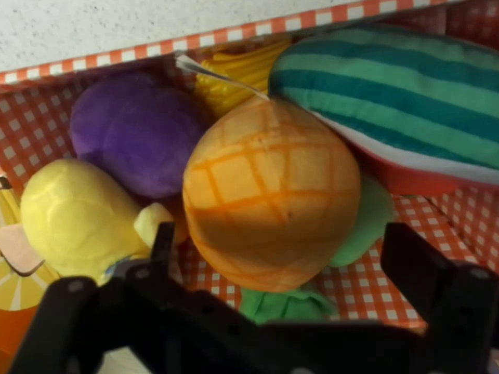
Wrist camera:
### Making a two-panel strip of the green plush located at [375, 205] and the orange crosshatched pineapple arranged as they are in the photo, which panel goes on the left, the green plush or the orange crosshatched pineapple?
the orange crosshatched pineapple

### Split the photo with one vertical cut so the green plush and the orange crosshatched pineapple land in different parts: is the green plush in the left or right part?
right

